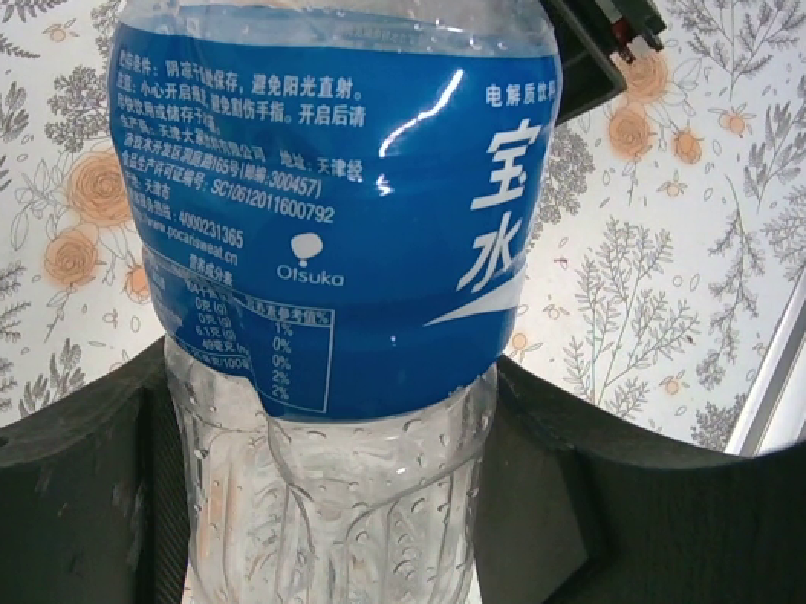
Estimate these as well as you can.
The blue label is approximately 5 centimeters in width.
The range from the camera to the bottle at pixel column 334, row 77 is 6 centimeters.
